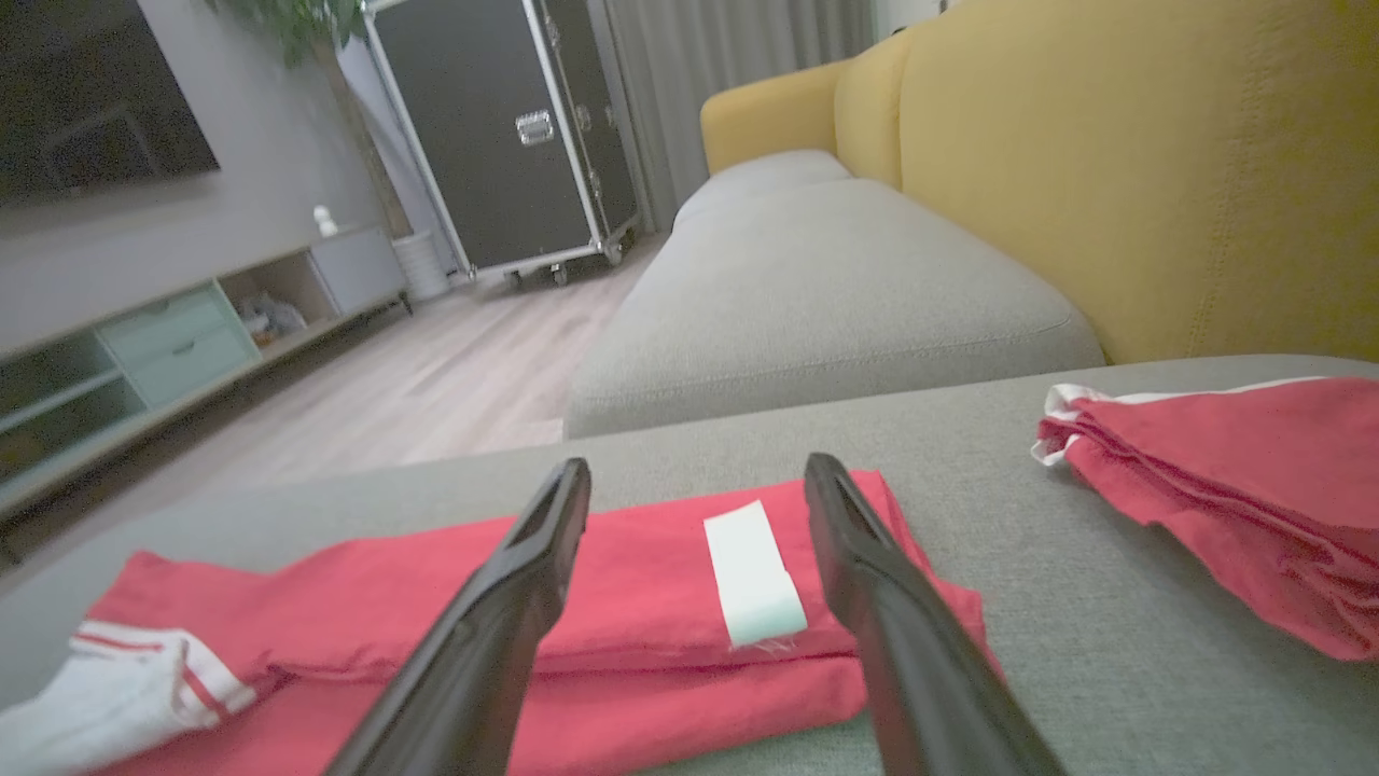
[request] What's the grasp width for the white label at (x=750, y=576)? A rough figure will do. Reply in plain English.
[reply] Looks like 25mm.
